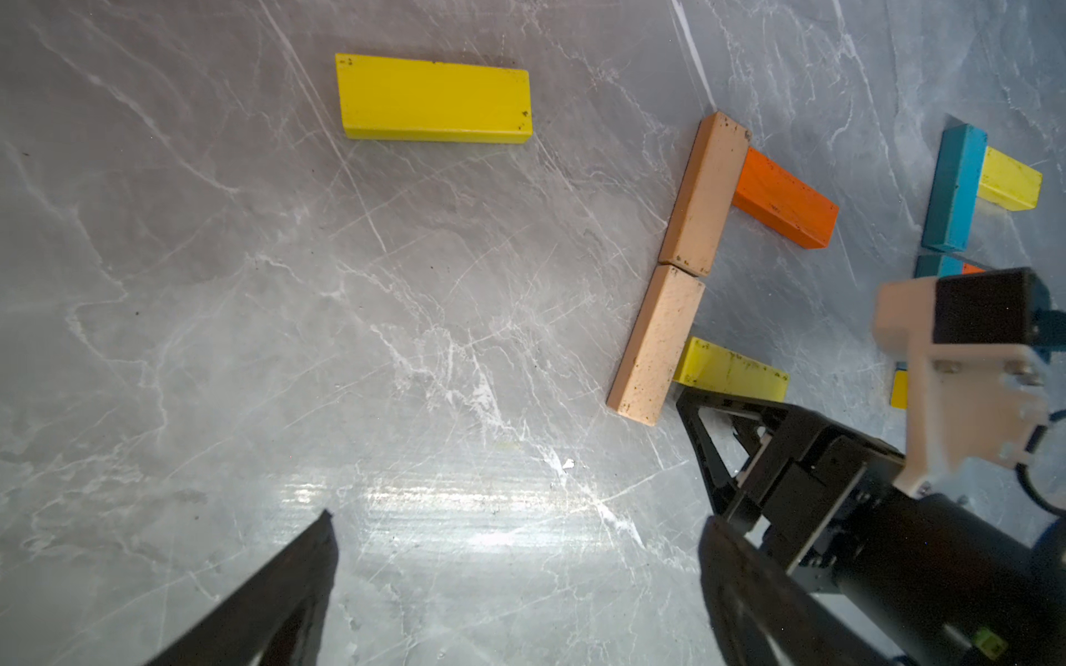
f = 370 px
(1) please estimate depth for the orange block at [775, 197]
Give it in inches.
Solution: 9.4 inches
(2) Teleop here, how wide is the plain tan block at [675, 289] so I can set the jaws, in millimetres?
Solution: 33 millimetres
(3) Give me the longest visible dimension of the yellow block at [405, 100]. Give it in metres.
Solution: 0.089 metres
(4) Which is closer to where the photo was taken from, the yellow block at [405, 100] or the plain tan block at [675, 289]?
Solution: the yellow block
